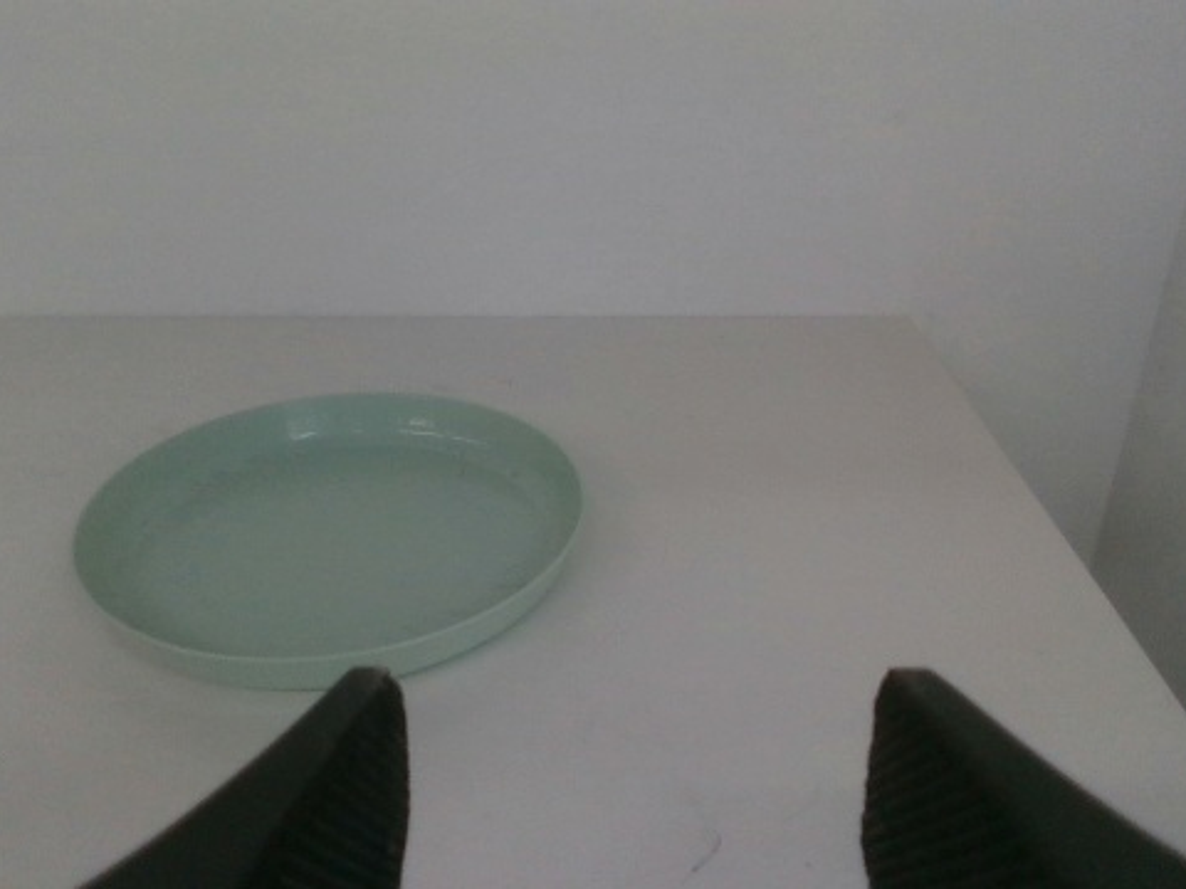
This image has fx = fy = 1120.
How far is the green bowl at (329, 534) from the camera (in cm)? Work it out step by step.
Real size ≈ 18.5 cm
Edge pixels: (84, 585), (580, 494)
Size in pixels = √((580 − 84)² + (585 − 494)²) = 504 px
Distance = focal length × real size / size in pixels = 1120 × 18.5 / 504 = 41.1 cm
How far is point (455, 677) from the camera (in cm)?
37.3
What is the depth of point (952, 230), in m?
0.625
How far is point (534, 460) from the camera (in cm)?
47.8
